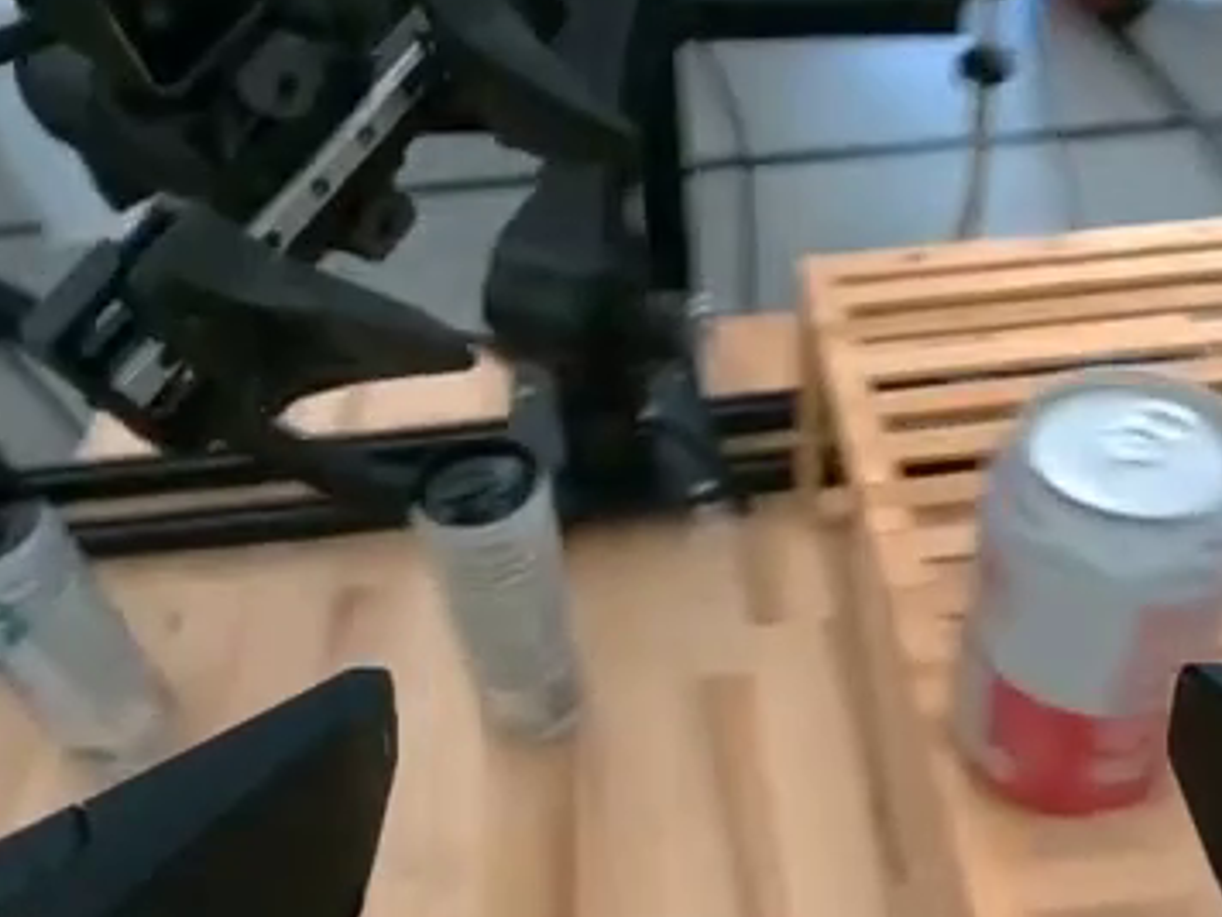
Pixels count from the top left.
If the gripper traveled in a straight line from the camera to each object, which trip would be longer, the red-and-white can at (1096, 592) or the slim silver can at (502, 582)?
A) the red-and-white can
B) the slim silver can
Answer: B) the slim silver can
Suppose the frame gets spun around a half turn. Would the red-and-white can at (1096, 592) then be to the right or left of the slim silver can at (502, 582)?
A) right
B) left
Answer: B) left
To tow the red-and-white can at (1096, 592) farther from the slim silver can at (502, 582), which way should the robot drag it, left or right?
A) left
B) right
Answer: B) right
Would the red-and-white can at (1096, 592) need a longer hook than the slim silver can at (502, 582) to pull it in to the camera?
A) no
B) yes
Answer: A) no
